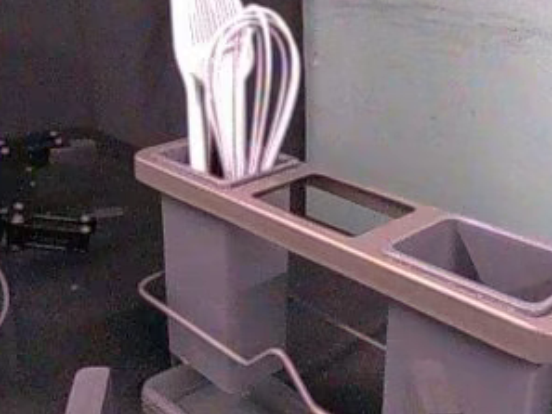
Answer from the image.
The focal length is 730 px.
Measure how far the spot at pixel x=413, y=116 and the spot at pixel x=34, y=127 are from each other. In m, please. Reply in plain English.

The estimated distance from the spot at pixel x=34, y=127 to the spot at pixel x=413, y=116 is 0.495 meters.

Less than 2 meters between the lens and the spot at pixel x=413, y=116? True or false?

true

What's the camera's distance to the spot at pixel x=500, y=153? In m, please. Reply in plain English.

The camera is separated from the spot at pixel x=500, y=153 by 0.878 meters.

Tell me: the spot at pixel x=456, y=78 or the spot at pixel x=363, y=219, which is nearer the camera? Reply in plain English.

Between the spot at pixel x=363, y=219 and the spot at pixel x=456, y=78, the nearer to the camera turns out to be the spot at pixel x=456, y=78.

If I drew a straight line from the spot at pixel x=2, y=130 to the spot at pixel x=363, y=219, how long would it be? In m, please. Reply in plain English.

The estimated distance from the spot at pixel x=363, y=219 to the spot at pixel x=2, y=130 is 0.508 meters.

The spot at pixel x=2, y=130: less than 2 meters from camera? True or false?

true

